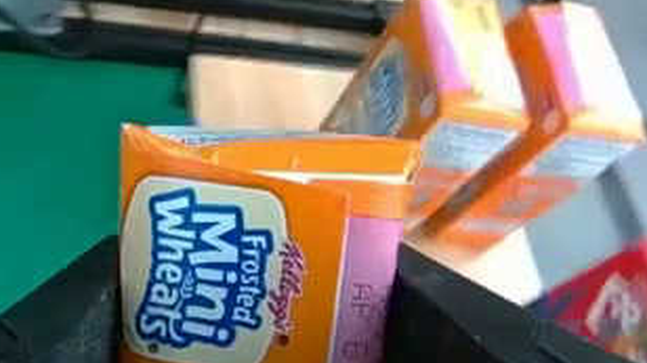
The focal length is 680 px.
the point at 364,156 observed depth (centimetres) = 9.1
Euclidean distance the point at 601,84 to the orange printed cardboard cereal box at pixel 234,315 (centimetres) = 27.9
distance from the point at 633,322 to the point at 389,82 (centimetres) = 14.0
viewer distance to the point at 345,357 (centimetres) = 9.0
the orange printed cardboard cereal box at pixel 234,315 z distance from camera (centimetres) = 8.6
closest to lens, the point at 175,122 or the point at 601,84 = point at 601,84
farther item, the point at 629,173 vs the point at 389,82 = point at 629,173
viewer distance to the point at 633,322 (centimetres) = 29.2
